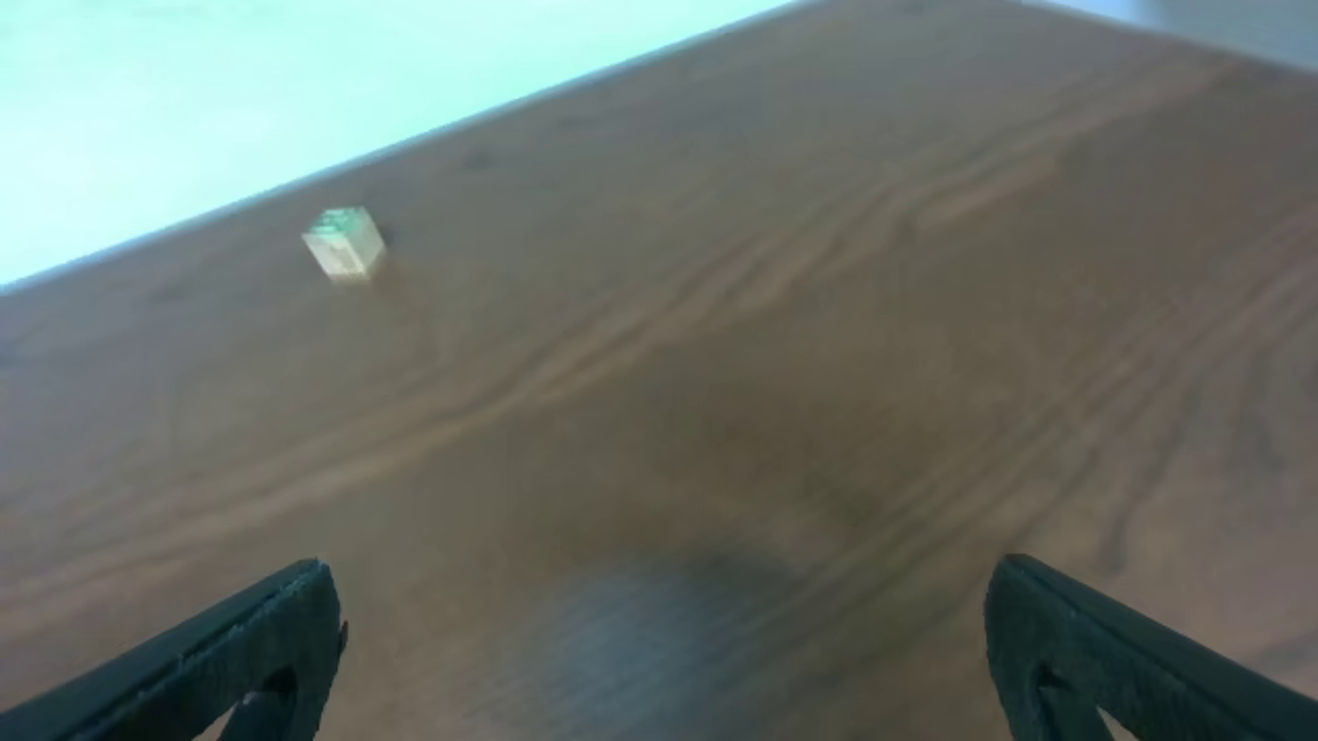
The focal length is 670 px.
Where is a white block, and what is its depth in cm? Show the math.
Location: (344, 243)
Opposite edges: (325, 211), (367, 274)
Apparent span = sqrt((367 - 325)^2 + (274 - 211)^2) = 76 px
Physical span: about 4.6 cm
Distance = focal length * physical span / apparent span = 670 * 4.6 / 76 = 40.6 cm
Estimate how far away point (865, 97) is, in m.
0.467
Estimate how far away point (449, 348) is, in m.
0.351
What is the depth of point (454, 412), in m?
0.318
